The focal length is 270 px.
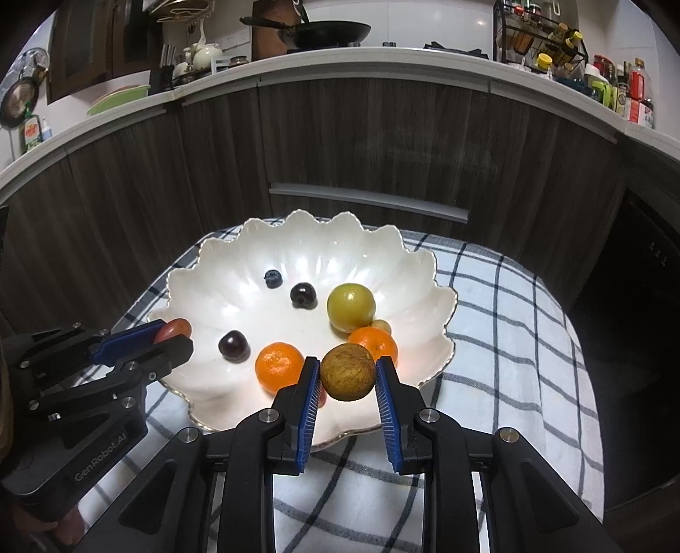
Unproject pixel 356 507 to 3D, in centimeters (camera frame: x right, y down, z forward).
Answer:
(1.1, 16.8, 14.5)

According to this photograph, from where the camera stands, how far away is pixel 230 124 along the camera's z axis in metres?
0.703

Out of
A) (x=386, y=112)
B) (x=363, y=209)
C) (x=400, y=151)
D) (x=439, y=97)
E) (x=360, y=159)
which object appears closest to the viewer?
(x=439, y=97)

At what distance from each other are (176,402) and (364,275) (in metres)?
0.256

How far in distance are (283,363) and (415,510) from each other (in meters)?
0.159

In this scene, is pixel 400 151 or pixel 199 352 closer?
pixel 199 352

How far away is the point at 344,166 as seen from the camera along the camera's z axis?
2.248ft

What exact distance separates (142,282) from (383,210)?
856 millimetres

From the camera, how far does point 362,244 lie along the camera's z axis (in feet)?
1.103

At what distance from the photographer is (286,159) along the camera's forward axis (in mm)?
726

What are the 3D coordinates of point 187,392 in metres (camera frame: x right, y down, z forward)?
(-0.118, 0.087, 0.169)

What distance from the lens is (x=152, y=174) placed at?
72.3 centimetres

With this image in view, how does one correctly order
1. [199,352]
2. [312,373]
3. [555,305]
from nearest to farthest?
1. [312,373]
2. [199,352]
3. [555,305]

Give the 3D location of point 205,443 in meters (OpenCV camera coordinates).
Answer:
(-0.039, 0.047, 0.060)

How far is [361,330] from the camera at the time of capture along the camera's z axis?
0.227m

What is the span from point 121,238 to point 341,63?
32.40 inches

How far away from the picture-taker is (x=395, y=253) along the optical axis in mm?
309

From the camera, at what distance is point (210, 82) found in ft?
1.974

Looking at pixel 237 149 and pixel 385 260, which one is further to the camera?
pixel 237 149

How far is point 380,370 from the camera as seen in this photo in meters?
0.105

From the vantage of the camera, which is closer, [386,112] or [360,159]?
[386,112]

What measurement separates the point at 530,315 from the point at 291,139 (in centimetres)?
70.1

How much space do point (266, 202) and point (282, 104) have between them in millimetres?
328
